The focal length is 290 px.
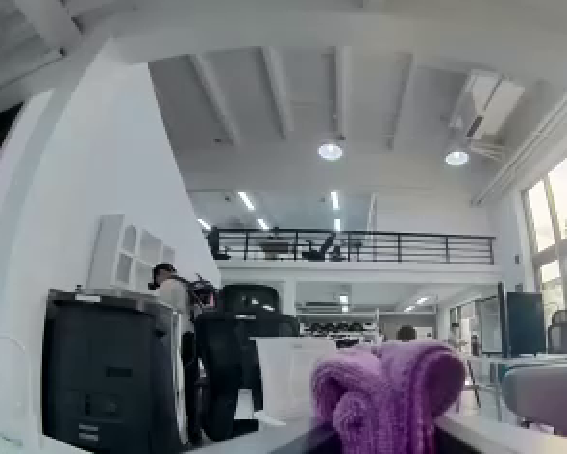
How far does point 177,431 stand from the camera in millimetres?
1389

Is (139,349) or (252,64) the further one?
(252,64)

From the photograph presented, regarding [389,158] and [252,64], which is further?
[389,158]

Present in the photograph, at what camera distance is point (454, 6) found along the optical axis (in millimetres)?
1183

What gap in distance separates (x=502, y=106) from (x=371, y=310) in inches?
222.90

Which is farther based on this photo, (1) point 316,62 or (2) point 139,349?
(1) point 316,62

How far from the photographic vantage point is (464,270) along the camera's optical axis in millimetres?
5766

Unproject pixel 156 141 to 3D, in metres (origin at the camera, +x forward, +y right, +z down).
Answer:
(3.564, -1.523, -1.014)

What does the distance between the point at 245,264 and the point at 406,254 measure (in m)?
3.666

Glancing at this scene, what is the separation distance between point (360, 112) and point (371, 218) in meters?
2.549

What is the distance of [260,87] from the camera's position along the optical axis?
20.475ft

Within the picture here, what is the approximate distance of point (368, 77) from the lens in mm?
5520

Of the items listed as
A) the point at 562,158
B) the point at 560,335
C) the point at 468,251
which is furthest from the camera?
the point at 468,251

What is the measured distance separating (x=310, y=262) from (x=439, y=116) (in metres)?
4.334

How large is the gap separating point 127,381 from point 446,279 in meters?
6.429

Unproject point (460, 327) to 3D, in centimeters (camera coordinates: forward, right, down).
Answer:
(582.1, 418.6, 242.9)

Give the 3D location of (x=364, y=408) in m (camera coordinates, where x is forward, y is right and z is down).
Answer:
(0.073, 0.021, 0.054)

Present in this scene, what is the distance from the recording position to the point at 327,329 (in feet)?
20.491

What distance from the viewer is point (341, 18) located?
4.315ft

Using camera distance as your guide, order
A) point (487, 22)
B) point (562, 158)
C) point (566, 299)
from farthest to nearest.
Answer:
1. point (562, 158)
2. point (566, 299)
3. point (487, 22)

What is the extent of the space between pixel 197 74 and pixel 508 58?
5864 mm

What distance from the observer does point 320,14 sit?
132.0cm

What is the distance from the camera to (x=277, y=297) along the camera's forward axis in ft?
4.929
